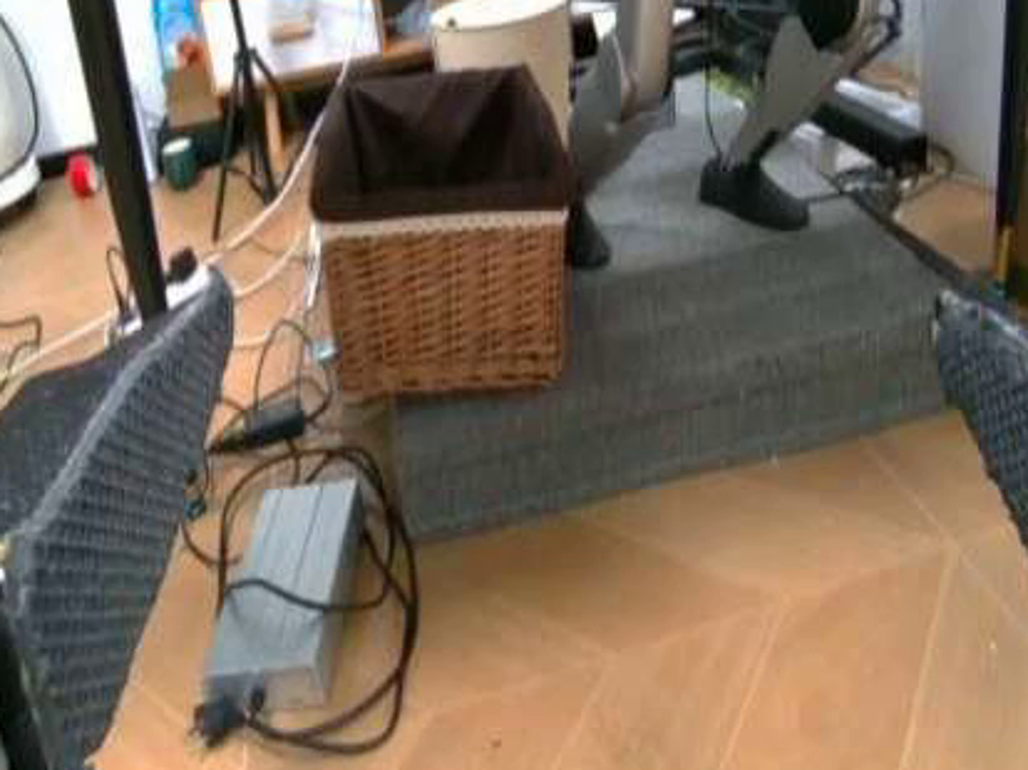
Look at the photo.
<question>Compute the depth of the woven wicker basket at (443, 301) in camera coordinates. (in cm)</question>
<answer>100.2 centimetres.</answer>
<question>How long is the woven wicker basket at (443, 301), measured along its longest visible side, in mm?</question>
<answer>My estimate is 290 millimetres.</answer>
